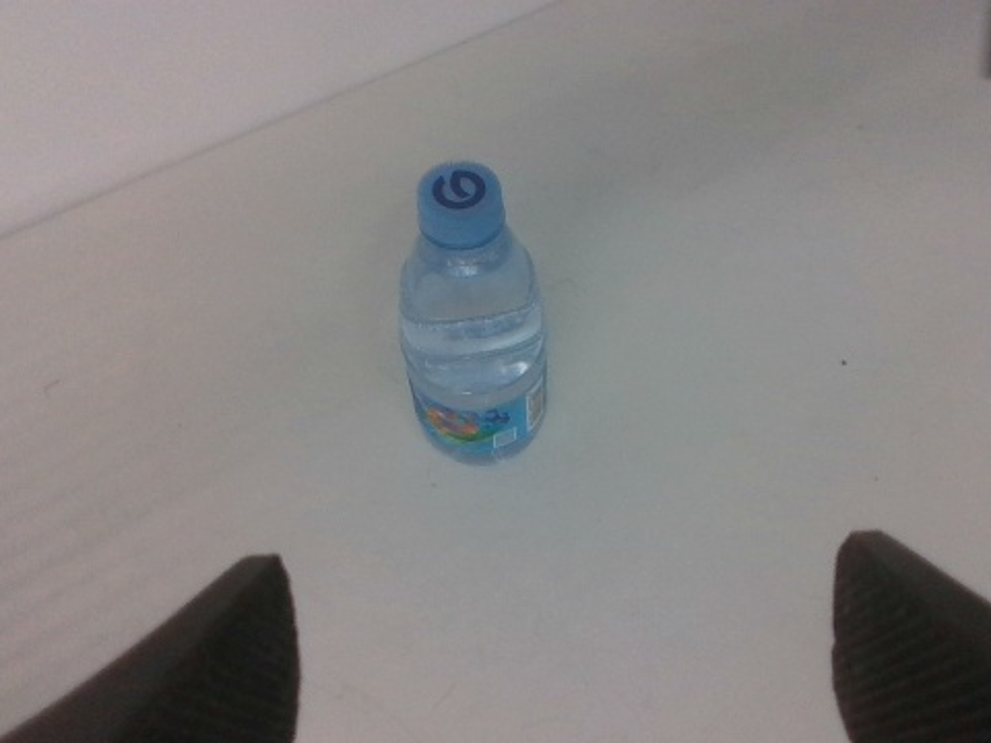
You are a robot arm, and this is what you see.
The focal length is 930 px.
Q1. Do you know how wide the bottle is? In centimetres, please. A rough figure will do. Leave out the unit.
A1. 6

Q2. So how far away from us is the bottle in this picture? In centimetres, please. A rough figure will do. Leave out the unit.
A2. 37

